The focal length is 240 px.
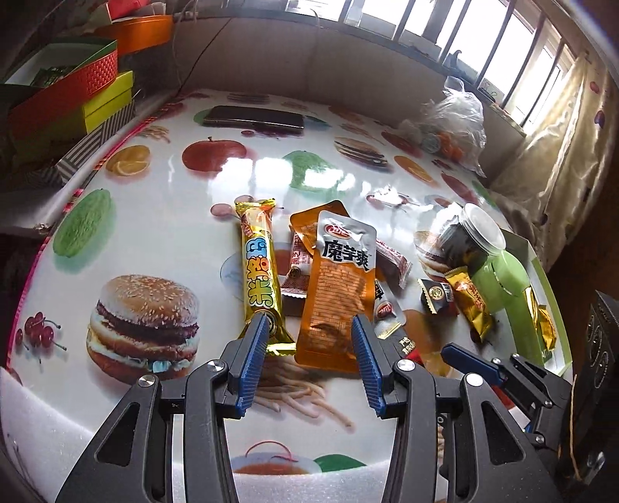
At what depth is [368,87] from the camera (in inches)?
17.96

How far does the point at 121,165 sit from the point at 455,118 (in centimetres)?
61.5

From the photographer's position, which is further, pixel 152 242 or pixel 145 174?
pixel 145 174

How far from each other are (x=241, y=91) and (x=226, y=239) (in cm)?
43.9

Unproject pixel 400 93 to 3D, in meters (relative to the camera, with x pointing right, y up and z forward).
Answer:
(0.236, 0.423, 0.461)

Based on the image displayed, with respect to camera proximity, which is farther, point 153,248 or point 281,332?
point 153,248

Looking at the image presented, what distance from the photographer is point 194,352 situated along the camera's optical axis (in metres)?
0.14

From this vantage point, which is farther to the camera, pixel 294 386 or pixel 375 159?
pixel 375 159

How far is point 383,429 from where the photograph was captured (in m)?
0.13

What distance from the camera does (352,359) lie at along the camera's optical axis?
0.15m

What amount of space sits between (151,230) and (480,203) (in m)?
0.54

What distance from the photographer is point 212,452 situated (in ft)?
0.14

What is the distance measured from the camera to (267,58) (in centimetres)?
39.1

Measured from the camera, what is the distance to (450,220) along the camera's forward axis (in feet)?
0.99

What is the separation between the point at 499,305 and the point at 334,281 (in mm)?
188

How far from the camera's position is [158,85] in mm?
369

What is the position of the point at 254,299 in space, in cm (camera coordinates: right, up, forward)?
(-3.3, -2.4, 14.4)

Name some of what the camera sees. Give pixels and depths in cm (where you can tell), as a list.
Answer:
- orange konjac pouch (337,294): 16.2 cm
- dark phone (253,118): 32.5 cm
- long yellow rice-stick bar (258,267): 15.6 cm
- clear plastic bag (457,124)
